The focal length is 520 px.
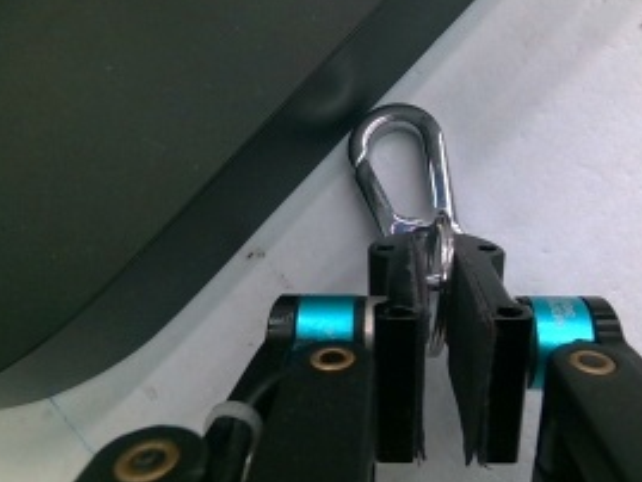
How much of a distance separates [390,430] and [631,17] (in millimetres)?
119

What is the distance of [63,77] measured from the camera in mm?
159

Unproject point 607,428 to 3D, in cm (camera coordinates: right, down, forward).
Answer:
(2.9, 1.9, 4.9)

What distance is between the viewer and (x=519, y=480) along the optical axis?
0.337 feet

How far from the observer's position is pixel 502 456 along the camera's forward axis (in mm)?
75

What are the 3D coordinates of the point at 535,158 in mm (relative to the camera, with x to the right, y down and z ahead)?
(52, -20, 120)

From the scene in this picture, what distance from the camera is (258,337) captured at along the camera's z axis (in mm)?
125

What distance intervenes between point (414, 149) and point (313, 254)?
36mm

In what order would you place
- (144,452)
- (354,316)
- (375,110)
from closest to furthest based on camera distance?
1. (144,452)
2. (354,316)
3. (375,110)

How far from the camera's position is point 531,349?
0.070 meters

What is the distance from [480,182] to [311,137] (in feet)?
0.137

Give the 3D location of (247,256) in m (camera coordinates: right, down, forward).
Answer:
(-0.018, 0.004, 0.131)

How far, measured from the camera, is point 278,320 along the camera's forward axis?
79mm

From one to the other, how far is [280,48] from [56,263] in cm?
8.2

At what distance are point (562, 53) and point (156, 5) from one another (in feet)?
0.378

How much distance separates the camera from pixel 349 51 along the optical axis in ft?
0.358

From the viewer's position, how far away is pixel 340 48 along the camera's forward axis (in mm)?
106

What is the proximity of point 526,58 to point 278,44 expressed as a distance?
6.6 centimetres

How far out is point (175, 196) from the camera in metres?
0.140

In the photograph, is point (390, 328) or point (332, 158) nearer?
point (390, 328)

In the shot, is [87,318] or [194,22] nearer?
[87,318]

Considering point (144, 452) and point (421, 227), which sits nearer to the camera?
point (144, 452)

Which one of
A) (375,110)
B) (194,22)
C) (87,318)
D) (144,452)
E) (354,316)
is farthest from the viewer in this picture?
(194,22)
